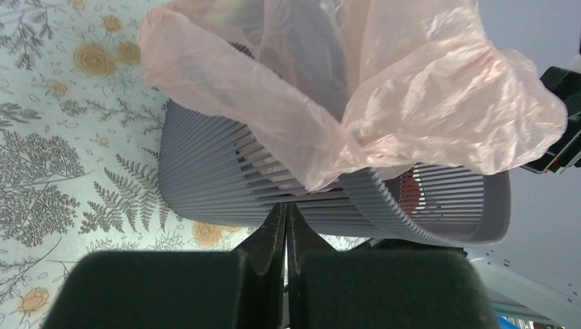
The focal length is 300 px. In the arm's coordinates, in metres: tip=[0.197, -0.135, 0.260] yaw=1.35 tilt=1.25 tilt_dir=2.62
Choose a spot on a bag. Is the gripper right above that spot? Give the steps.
Bag: at (410, 103)
Spot straight below the gripper: (144, 226)
Gap right in the picture: about -0.001 m
Gap up in the picture: about 0.029 m
Picture right, in the arm's axes = (cos(yaw), sin(yaw)) = (cos(1.35), sin(1.35)) = (0.219, 0.976)
Picture up, in the arm's axes = (-sin(yaw), cos(yaw)) = (-0.976, 0.219)
Move = gap right * picture right + gap up * picture up = -0.001 * (0.219, 0.976) + 0.029 * (-0.976, 0.219) = (-0.029, 0.005) m
Target = tip + move = (0.197, -0.135) + (-0.029, 0.005) = (0.168, -0.130) m
Distance to move = sqrt((-0.029)^2 + 0.005^2) = 0.029 m
Lined up (within 0.02 m)? 0.029 >= 0.02, so no
